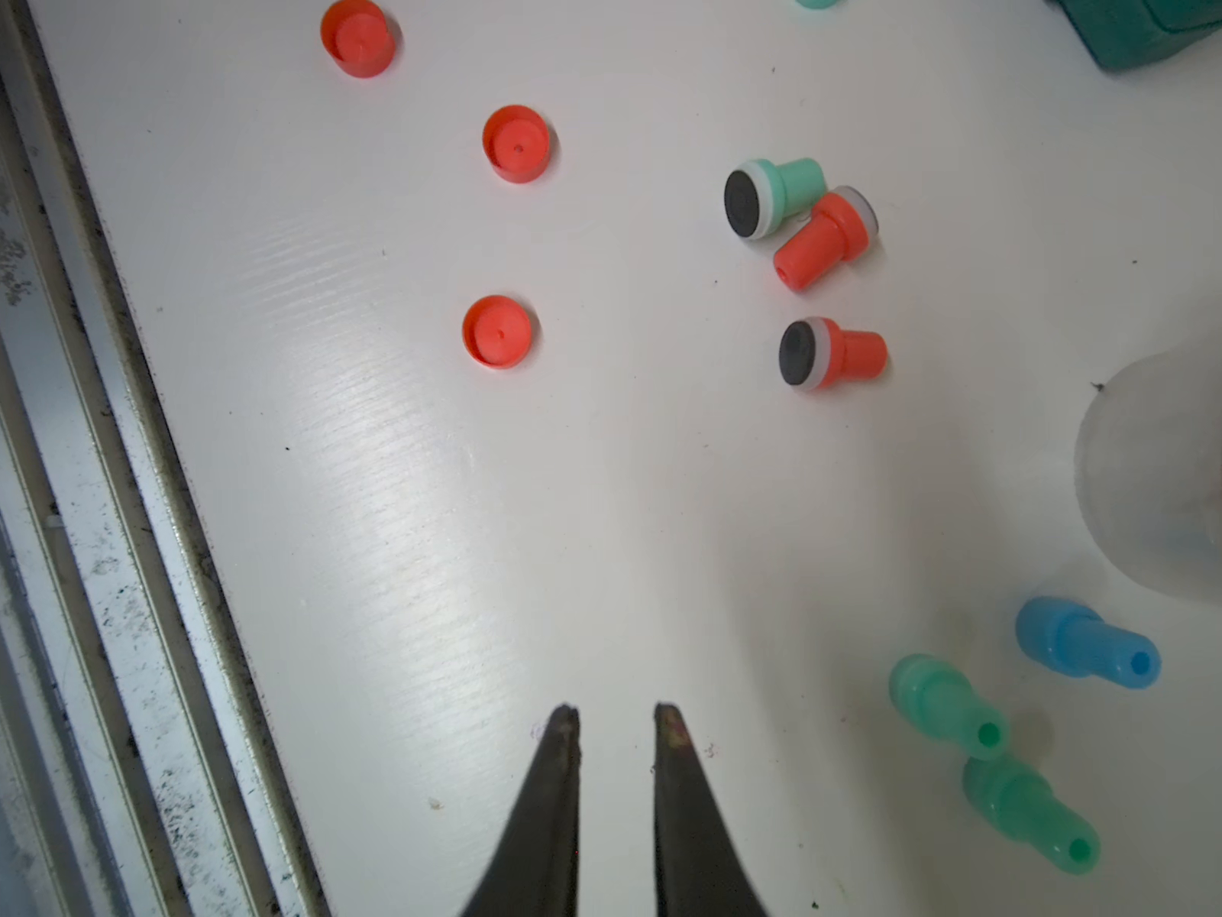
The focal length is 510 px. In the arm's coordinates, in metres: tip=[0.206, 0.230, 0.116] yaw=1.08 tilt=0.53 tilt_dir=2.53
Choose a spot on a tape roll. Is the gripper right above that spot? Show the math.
Tape roll: pixel (1171, 469)
Where the gripper would land: (598, 604)
Offset right in the image: about 0.199 m
Offset up in the image: about 0.051 m
Image right, in the arm's axes = (cos(yaw), sin(yaw)) = (cos(1.08), sin(1.08)) = (0.471, 0.882)
Image up, in the arm's axes = (-sin(yaw), cos(yaw)) = (-0.882, 0.471)
Move = offset right * image right + offset up * image up = 0.199 * (0.471, 0.882) + 0.051 * (-0.882, 0.471) = (0.049, 0.200) m
New position = tip + move = (0.206, 0.230) + (0.049, 0.200) = (0.255, 0.430) m
Distance to move = sqrt(0.049^2 + 0.200^2) = 0.206 m
Lined up (within 0.02 m)? 0.206 >= 0.02, so no
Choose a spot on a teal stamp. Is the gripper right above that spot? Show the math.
Teal stamp: pixel (774, 196)
Where the gripper would land: (598, 604)
Offset right in the image: about 0.064 m
Offset up in the image: about 0.146 m
Image right, in the arm's axes = (cos(yaw), sin(yaw)) = (cos(1.08), sin(1.08)) = (0.471, 0.882)
Image up, in the arm's axes = (-sin(yaw), cos(yaw)) = (-0.882, 0.471)
Move = offset right * image right + offset up * image up = 0.064 * (0.471, 0.882) + 0.146 * (-0.882, 0.471) = (-0.099, 0.125) m
New position = tip + move = (0.206, 0.230) + (-0.099, 0.125) = (0.107, 0.355) m
Distance to move = sqrt((-0.099)^2 + 0.125^2) = 0.159 m
Lined up (within 0.02 m)? 0.159 >= 0.02, so no
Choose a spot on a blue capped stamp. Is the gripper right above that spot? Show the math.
Blue capped stamp: pixel (1084, 644)
Where the gripper would land: (598, 604)
Offset right in the image: about 0.176 m
Offset up in the image: about -0.008 m
Image right, in the arm's axes = (cos(yaw), sin(yaw)) = (cos(1.08), sin(1.08)) = (0.471, 0.882)
Image up, in the arm's axes = (-sin(yaw), cos(yaw)) = (-0.882, 0.471)
Move = offset right * image right + offset up * image up = 0.176 * (0.471, 0.882) + (-0.008) * (-0.882, 0.471) = (0.090, 0.151) m
New position = tip + move = (0.206, 0.230) + (0.090, 0.151) = (0.296, 0.381) m
Distance to move = sqrt(0.090^2 + 0.151^2) = 0.176 m
Lined up (within 0.02 m)? 0.176 >= 0.02, so no
